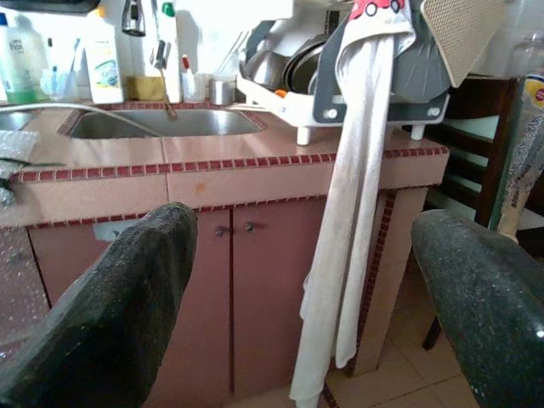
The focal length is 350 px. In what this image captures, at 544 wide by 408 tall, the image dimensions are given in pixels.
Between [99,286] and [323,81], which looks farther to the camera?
[323,81]

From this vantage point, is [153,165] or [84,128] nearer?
[153,165]

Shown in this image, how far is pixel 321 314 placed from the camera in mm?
731

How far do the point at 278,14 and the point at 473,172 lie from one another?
2.052 ft

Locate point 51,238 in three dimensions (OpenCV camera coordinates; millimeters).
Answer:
(-342, 60, 534)

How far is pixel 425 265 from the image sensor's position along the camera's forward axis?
3.66 inches

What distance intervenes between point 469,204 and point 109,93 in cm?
97.5

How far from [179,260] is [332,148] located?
0.59 meters

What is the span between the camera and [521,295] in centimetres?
6.0

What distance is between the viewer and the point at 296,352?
91.2cm

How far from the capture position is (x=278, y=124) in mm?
799

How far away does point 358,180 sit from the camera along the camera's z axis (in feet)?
2.01

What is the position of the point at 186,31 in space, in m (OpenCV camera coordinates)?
(-0.229, -0.448, 0.921)

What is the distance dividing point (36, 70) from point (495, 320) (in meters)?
1.05

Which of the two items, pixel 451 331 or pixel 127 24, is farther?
pixel 127 24

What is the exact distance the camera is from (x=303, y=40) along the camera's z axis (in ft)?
3.37

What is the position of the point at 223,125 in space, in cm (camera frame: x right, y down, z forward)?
(-13.9, -20.9, 97.1)

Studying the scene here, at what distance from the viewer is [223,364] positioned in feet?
2.76

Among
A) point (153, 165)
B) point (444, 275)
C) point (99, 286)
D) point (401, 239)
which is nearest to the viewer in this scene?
point (99, 286)

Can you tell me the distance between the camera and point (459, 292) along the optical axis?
0.08m

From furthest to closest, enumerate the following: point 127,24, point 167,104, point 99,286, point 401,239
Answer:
point 167,104 > point 401,239 > point 127,24 > point 99,286

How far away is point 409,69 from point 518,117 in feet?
1.25

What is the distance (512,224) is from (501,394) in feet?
3.45
